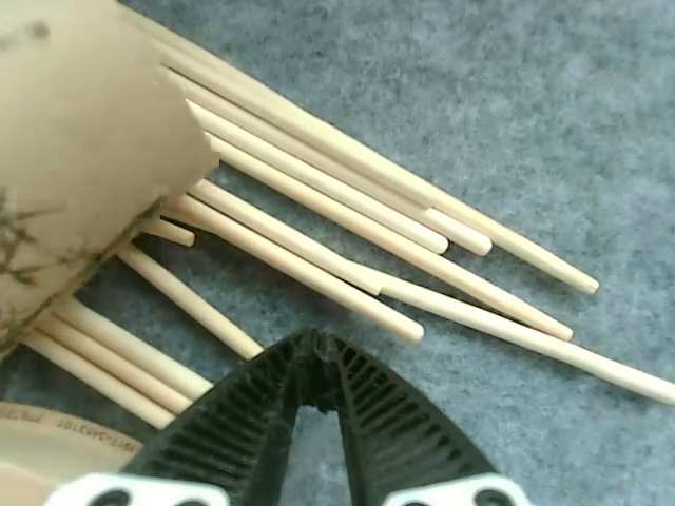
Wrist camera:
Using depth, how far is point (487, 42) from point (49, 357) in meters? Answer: 0.157
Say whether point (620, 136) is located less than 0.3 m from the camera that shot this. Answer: Yes
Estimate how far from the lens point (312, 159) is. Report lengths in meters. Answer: 0.139
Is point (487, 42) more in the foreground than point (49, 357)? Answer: No
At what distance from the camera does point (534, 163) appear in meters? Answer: 0.145
